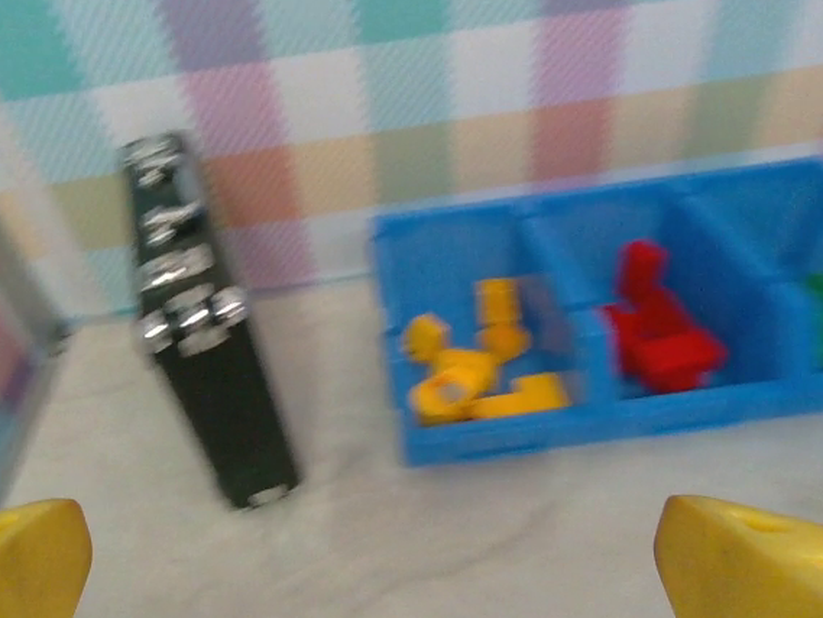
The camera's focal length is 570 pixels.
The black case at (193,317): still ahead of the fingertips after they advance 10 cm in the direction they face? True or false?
True.
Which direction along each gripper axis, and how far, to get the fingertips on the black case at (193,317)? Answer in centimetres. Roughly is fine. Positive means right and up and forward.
(-10, -7, 22)
